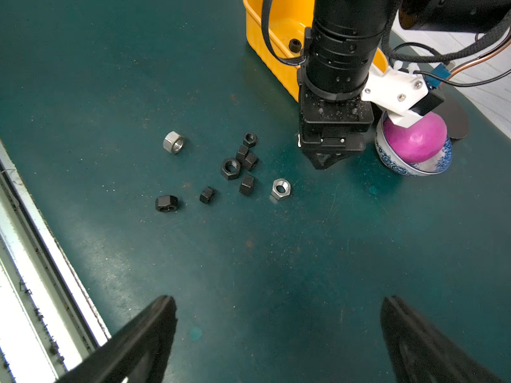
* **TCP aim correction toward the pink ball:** Right by 7 in; up by 0 in.
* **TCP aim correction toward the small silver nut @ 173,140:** Left by 5 in; up by 1 in.
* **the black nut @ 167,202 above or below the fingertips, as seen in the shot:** Above.
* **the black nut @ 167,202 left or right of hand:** Left.
